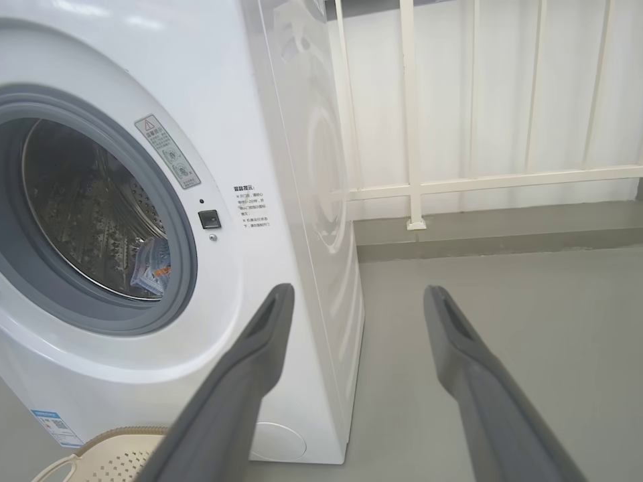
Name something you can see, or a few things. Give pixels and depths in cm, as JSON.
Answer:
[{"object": "white railing", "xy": [523, 177], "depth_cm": 123.8}, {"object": "machine", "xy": [296, 201], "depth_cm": 40.6}]

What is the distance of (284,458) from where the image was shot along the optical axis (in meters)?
0.560

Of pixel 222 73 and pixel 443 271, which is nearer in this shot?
pixel 222 73

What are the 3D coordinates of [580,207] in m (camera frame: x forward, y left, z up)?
(1.263, -1.056, 0.140)

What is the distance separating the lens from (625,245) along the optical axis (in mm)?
1070

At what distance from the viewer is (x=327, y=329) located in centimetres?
50.1

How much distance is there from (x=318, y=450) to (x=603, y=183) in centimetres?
146.0

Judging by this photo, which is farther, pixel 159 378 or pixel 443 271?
pixel 443 271

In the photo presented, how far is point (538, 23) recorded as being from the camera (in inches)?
43.20

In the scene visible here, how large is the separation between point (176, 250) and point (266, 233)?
132mm

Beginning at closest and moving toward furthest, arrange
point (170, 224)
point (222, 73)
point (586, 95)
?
1. point (222, 73)
2. point (170, 224)
3. point (586, 95)

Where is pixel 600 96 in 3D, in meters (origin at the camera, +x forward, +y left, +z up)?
(1.113, -0.997, 0.522)

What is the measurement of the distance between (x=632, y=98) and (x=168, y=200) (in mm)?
1530

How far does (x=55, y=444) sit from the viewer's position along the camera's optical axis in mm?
719

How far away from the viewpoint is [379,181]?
1431 mm

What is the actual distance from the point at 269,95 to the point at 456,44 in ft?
3.837

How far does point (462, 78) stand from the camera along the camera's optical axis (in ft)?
4.066

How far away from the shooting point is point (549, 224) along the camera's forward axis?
1.180 m
